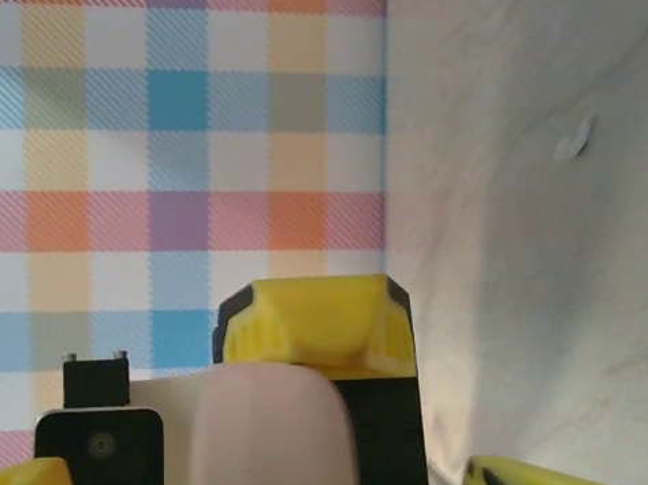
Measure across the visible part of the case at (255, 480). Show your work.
Actual span: about 2.6 cm
Edges: (190, 480), (356, 480)
Span in the image = 356 - 190 = 166 px
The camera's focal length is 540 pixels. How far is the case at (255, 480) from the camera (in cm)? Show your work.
Depth = focal length * actual span / span in the image = 540 * 2.6 / 166 = 8.5 cm
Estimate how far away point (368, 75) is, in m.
0.81
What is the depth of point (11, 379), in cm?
78.3
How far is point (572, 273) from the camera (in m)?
0.38
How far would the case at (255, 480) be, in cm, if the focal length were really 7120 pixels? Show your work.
Depth = focal length * actual span / span in the image = 7120 * 2.6 / 166 = 111.5 cm
